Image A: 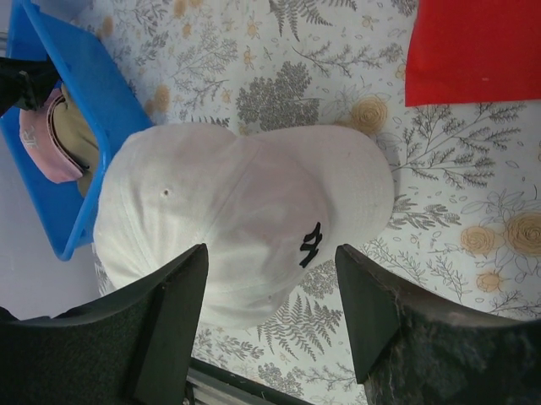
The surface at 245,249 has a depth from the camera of 221 mm.
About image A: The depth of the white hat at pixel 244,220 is 220 mm.
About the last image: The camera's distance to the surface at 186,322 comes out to 113 mm.
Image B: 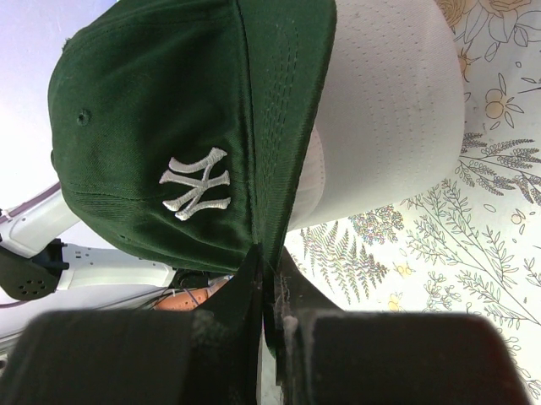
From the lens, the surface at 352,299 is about 372 mm away.
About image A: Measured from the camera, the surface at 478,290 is 307 mm away.
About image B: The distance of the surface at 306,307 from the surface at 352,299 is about 316 mm.
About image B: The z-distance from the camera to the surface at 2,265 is 445 mm.
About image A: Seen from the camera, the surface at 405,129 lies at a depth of 327 mm.
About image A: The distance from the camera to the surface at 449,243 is 318 mm.
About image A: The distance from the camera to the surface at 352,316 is 120 mm.
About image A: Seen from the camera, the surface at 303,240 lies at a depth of 257 mm.
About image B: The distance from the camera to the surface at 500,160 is 201 mm.
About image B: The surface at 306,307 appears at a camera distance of 78 mm.
